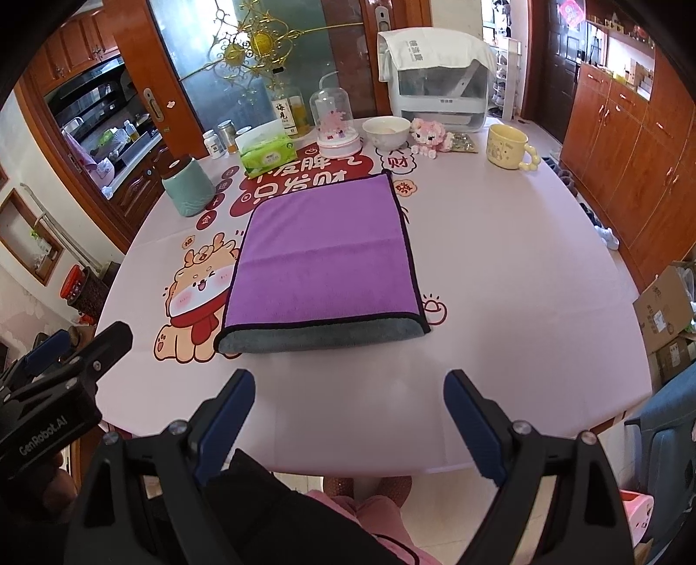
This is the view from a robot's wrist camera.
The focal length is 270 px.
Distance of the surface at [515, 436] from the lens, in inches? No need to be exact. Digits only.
3
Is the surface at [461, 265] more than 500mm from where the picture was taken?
Nope
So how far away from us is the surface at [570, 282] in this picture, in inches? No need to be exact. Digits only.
13
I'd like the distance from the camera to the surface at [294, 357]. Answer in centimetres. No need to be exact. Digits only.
34
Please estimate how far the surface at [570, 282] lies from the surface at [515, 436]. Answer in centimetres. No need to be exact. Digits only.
40
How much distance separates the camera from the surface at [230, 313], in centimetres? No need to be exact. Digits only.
38
